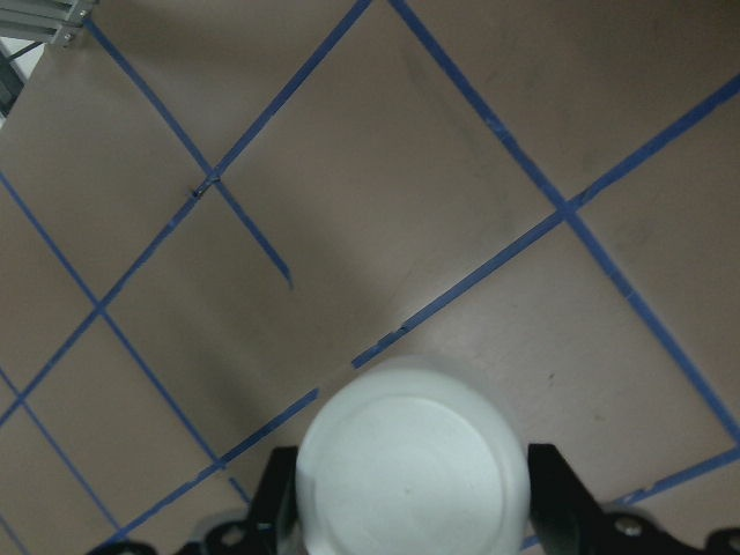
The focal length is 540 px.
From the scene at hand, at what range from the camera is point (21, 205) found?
65.8 centimetres

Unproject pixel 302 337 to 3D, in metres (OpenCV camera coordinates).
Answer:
(-0.073, 0.062, 0.557)

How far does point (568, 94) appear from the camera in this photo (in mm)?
411

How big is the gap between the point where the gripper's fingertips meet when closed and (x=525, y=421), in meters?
0.363

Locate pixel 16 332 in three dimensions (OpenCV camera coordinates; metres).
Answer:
(-0.481, 0.074, 0.724)

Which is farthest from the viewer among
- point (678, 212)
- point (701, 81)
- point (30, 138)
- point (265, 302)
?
point (30, 138)

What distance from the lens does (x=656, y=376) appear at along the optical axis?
0.441 meters

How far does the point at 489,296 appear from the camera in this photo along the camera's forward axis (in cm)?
47.5

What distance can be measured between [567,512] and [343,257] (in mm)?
409

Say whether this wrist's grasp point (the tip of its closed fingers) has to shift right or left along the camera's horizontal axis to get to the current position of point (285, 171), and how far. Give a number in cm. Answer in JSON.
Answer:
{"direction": "left", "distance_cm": 9.5}

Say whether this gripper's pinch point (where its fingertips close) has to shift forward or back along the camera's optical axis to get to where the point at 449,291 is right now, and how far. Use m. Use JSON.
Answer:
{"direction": "forward", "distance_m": 0.327}

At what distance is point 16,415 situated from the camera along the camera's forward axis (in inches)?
30.45

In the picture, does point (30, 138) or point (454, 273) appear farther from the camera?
point (30, 138)

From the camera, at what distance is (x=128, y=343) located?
0.652 metres

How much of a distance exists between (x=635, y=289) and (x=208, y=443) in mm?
498

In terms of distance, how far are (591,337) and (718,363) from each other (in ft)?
0.312

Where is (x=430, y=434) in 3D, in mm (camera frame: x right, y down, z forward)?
(15, 41, 139)

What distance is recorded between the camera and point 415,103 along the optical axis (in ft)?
1.489

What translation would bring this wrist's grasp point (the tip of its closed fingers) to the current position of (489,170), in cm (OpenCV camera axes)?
(8.6, -14.7, 28.7)

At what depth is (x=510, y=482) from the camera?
134 mm

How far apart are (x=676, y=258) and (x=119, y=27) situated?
1.834 feet

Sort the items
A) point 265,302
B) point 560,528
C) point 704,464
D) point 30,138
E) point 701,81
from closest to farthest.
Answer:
point 560,528 → point 701,81 → point 704,464 → point 265,302 → point 30,138

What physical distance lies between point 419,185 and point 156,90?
0.951 ft

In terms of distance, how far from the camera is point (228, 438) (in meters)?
0.632

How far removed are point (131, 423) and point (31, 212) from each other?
29.0 centimetres

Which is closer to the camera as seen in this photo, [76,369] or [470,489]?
[470,489]

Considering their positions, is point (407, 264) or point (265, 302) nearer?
point (407, 264)
